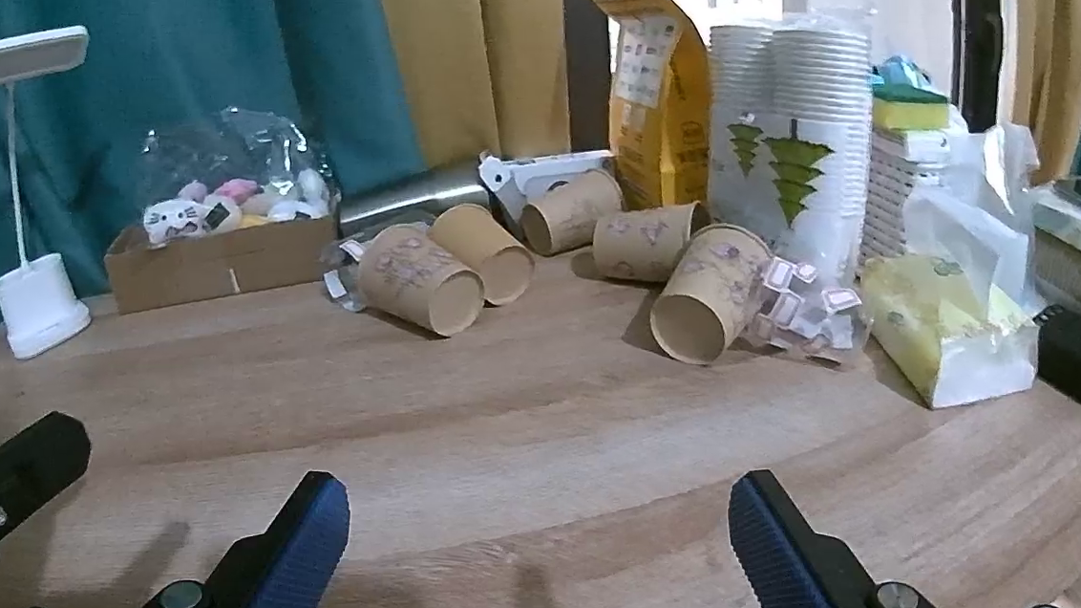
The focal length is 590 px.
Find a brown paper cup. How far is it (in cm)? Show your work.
Position in the image: (470, 232)
Opposite edges: (449, 209), (522, 292)
Apparent span = √((522 − 449)² + (292 − 209)²) = 111 px
Real span ≈ 9.4 cm
Distance from the camera = focal length × real span / apparent span = 590 × 9.4 / 111 = 50.0 cm
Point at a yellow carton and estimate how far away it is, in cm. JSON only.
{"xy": [661, 90], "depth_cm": 45.9}
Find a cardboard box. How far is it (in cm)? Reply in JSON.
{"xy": [279, 254], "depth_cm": 52.4}
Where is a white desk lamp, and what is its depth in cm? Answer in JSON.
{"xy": [40, 310], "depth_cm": 44.9}
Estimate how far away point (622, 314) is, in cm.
44.1
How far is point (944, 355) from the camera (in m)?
0.279
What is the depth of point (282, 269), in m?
0.531
